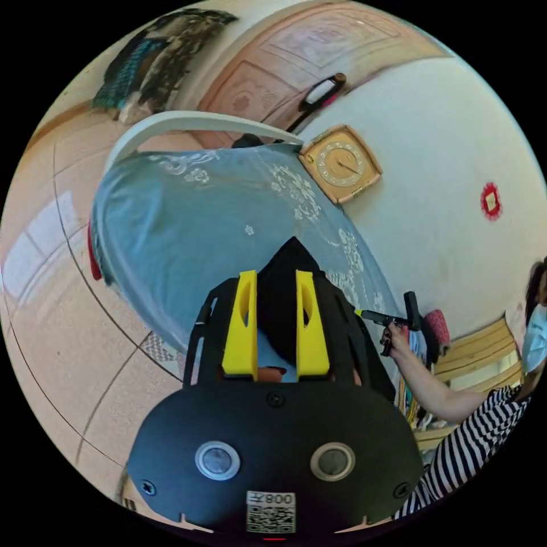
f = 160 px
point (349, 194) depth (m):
0.769
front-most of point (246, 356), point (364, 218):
point (246, 356)
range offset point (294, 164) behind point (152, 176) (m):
0.467
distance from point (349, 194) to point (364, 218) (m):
0.233
